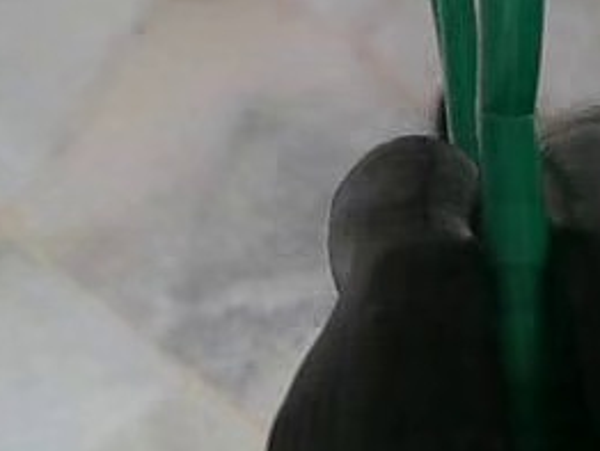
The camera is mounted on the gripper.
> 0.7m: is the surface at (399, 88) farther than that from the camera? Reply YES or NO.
NO.
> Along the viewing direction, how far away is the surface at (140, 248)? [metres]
About 0.64m.
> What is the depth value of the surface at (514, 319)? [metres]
About 0.07m.
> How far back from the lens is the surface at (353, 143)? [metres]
About 0.60m.
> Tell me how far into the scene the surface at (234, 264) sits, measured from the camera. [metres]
About 0.63m.
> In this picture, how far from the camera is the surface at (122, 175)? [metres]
About 0.63m.
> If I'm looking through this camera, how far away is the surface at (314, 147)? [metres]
About 0.61m.
